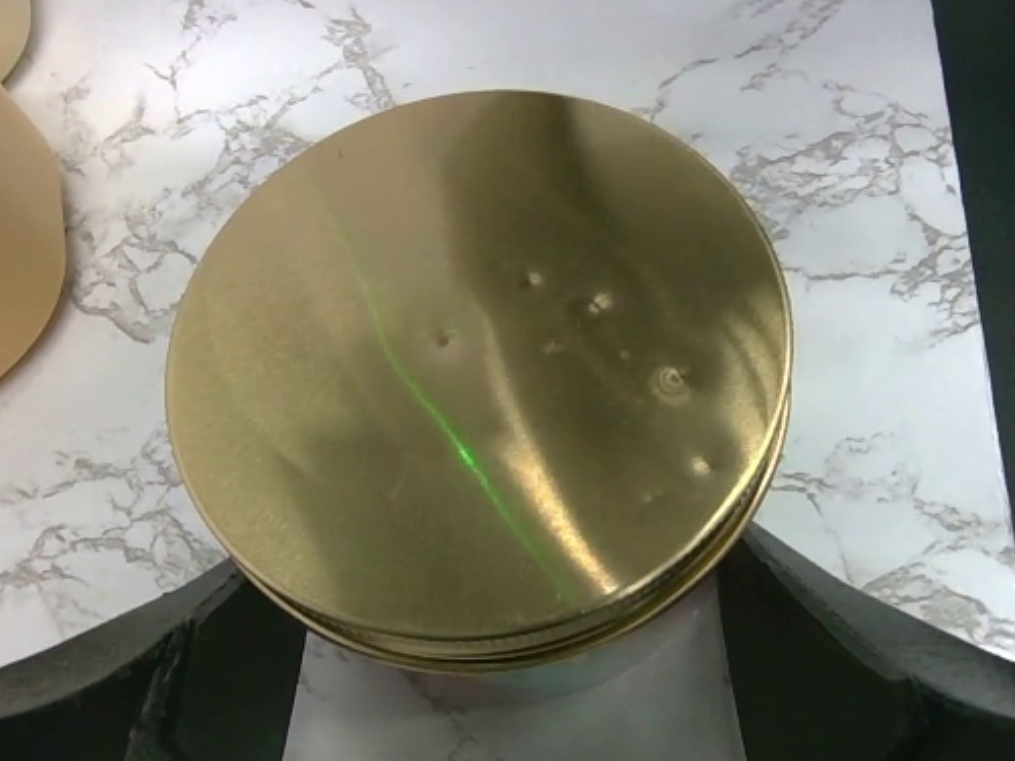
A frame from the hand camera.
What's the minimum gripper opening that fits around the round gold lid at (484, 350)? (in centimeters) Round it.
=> I'd put it at 8cm.
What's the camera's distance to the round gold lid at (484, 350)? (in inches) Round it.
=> 4in.
